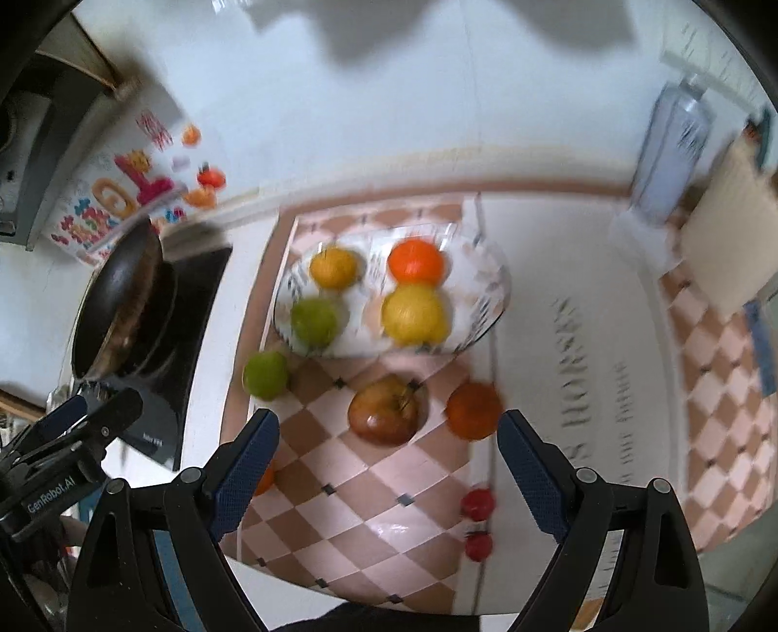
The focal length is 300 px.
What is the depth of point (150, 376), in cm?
41.8
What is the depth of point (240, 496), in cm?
7.4
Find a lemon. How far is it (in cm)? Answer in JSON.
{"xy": [412, 312], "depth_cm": 27.5}
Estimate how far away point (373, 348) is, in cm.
32.1
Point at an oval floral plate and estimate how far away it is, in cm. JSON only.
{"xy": [476, 286], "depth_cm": 32.6}
